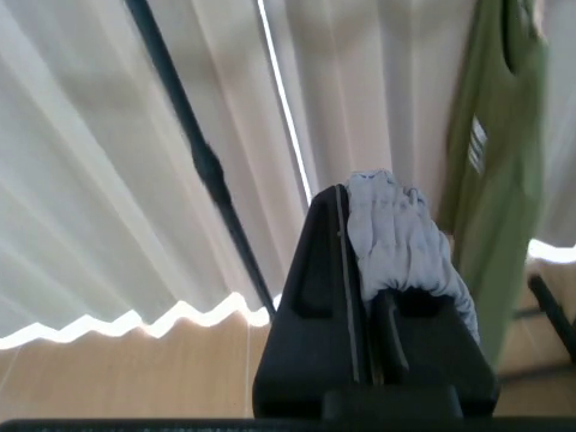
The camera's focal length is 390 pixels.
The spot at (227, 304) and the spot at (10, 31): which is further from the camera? spot at (227, 304)
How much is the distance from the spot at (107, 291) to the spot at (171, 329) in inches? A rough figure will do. 8
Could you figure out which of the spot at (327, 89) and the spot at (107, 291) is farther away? spot at (107, 291)
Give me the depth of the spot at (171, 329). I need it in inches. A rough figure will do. 44
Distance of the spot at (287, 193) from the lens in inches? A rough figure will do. 34
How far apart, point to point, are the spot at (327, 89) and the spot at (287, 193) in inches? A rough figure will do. 10
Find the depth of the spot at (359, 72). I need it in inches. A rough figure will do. 26
